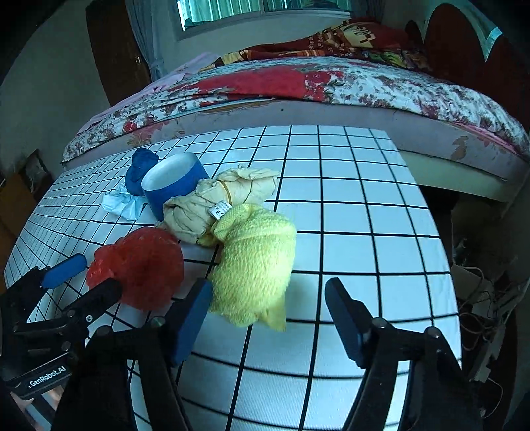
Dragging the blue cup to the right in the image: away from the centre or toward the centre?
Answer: toward the centre
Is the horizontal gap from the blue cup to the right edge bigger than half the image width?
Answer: yes
